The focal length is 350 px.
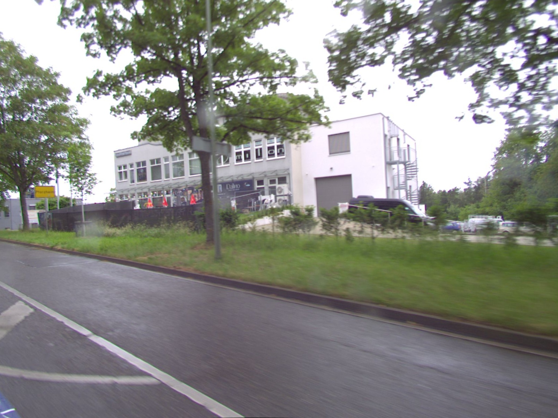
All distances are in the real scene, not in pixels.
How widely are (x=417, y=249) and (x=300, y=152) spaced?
78.5 ft

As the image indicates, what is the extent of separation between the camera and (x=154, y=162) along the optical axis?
3897 cm

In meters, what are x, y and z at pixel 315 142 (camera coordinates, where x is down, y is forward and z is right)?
(-5.68, 31.08, 3.16)

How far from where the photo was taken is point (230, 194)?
3338cm

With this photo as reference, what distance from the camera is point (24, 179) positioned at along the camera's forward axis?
2418 cm

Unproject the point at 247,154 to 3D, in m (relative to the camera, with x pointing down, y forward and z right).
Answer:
(-6.07, 39.83, -3.63)

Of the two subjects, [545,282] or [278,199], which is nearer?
[545,282]

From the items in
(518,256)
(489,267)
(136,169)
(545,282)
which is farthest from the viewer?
(136,169)

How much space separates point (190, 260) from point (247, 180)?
23638mm

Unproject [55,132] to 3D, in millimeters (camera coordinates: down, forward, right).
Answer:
(-4898, 21812, -14604)

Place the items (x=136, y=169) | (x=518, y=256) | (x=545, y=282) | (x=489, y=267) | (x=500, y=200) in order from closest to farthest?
(x=545, y=282) → (x=489, y=267) → (x=518, y=256) → (x=136, y=169) → (x=500, y=200)

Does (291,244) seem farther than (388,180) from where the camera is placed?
No

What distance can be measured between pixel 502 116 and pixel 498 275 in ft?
19.0

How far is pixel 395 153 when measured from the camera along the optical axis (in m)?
32.4

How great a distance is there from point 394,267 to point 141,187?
3810 centimetres

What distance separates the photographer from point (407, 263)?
7.72m

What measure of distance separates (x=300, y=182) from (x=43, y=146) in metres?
20.4

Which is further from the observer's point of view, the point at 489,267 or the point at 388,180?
the point at 388,180

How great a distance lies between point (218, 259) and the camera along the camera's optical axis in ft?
28.8

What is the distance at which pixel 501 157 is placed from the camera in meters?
67.8

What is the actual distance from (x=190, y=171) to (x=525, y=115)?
30.9 metres

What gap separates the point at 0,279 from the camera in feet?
25.7

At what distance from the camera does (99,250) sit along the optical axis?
1204 cm
